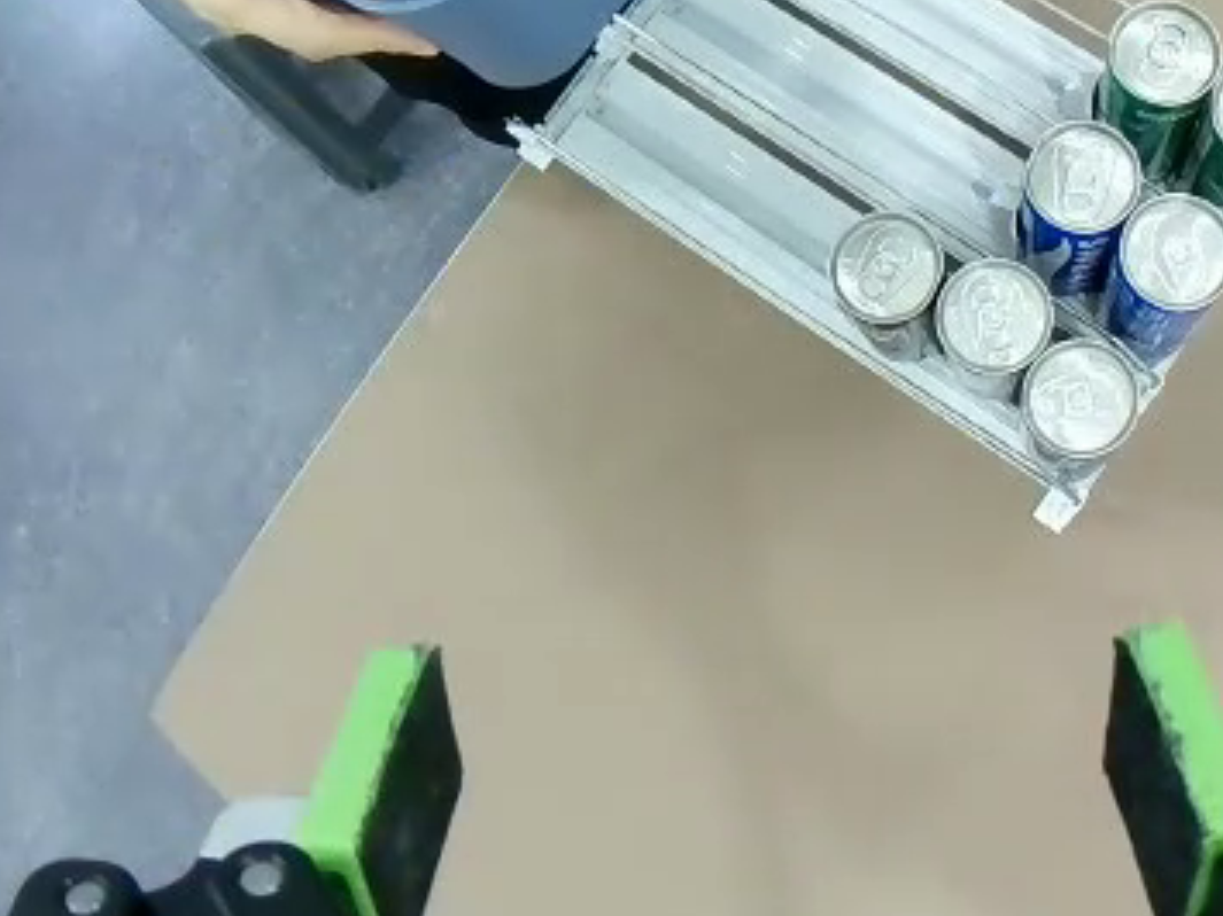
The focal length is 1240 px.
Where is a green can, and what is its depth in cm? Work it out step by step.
Position in the image: (1166, 49)
Edges: (1104, 76), (1203, 106)
Apparent span = √((1203 − 1104)² + (106 − 76)²) = 103 px
True span ≈ 4.7 cm
Depth = focal length × true span / apparent span = 1240 × 4.7 / 103 = 56.6 cm
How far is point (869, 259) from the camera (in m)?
0.553
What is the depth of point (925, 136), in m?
0.686
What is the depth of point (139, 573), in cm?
166.6
